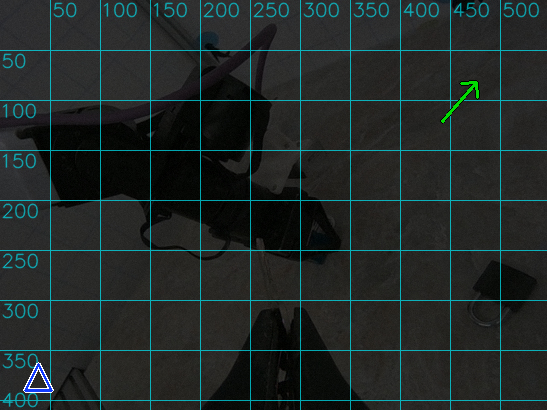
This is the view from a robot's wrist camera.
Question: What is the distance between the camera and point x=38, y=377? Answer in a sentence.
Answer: As far as I can tell, point x=38, y=377 is 62.5 centimeters from the camera.

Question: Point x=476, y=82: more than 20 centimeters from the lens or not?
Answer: yes

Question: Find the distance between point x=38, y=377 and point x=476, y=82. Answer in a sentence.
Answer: In the real scene, point x=38, y=377 and point x=476, y=82 are separated by 86.5 centimeters, point to point.

